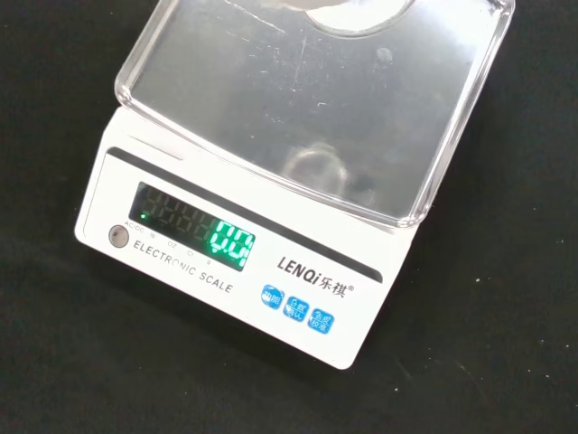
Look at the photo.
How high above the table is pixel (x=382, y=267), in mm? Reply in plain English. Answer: Pixel (x=382, y=267) is 54 millimetres above the table.
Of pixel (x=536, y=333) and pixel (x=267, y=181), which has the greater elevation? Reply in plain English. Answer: Of pixel (x=536, y=333) and pixel (x=267, y=181), pixel (x=267, y=181) is higher.
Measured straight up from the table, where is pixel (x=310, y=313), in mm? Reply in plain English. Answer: Pixel (x=310, y=313) is 34 millimetres above the table.
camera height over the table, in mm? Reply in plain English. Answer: The lens's height over the table is 364 millimetres.
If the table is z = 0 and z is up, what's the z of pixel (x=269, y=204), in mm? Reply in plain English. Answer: Relative to the table, the height of pixel (x=269, y=204) is 55 millimetres.
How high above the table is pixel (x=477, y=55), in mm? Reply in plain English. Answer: Pixel (x=477, y=55) is 71 millimetres above the table.
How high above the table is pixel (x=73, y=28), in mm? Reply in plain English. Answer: Pixel (x=73, y=28) is 0 millimetres above the table.
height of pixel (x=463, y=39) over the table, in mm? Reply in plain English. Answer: Measured up from the table, pixel (x=463, y=39) is at 71 millimetres.
